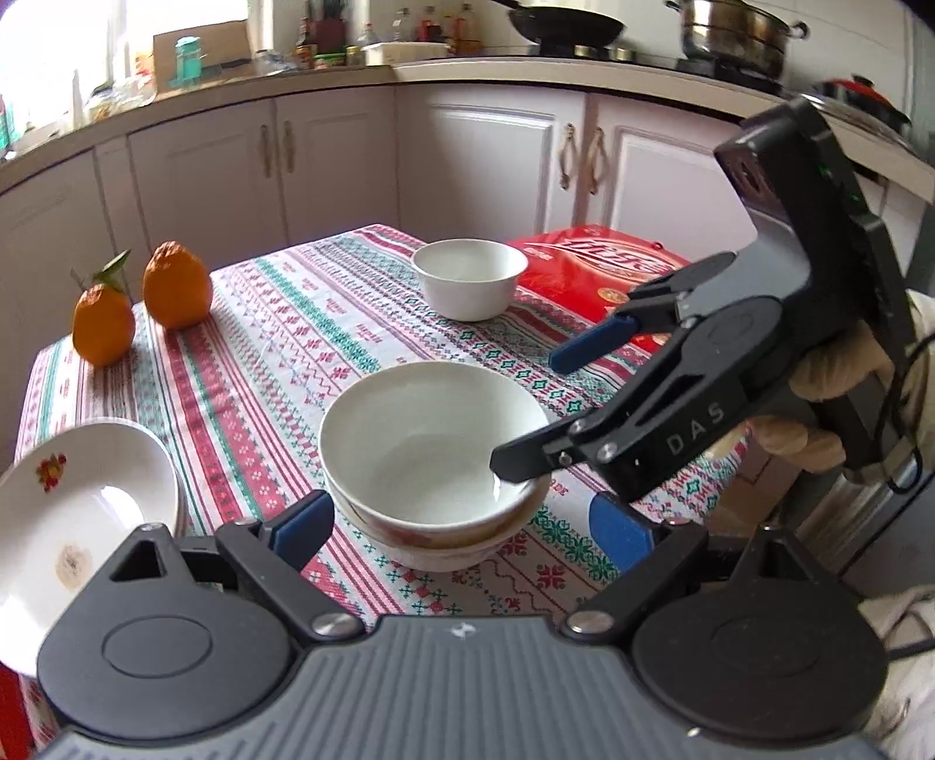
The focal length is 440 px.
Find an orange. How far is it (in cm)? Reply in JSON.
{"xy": [176, 280], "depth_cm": 36.2}
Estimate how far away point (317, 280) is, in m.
0.49
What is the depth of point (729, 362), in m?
0.11
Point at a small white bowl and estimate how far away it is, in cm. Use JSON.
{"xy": [482, 262], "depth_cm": 44.6}
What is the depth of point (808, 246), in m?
0.10
